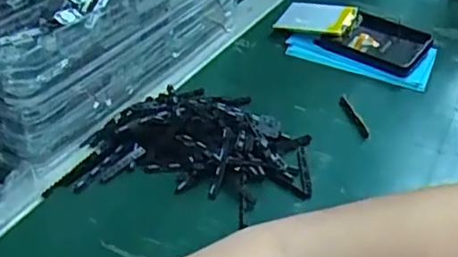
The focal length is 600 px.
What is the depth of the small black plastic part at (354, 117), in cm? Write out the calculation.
Edges: (340, 96), (368, 137)
Real size ≈ 4.6 cm
Size in the image = sqrt((368 - 340)^2 + (137 - 96)^2) = 50 px
Distance from the camera = focal length * real size / size in the image = 600 * 4.6 / 50 = 55.2 cm
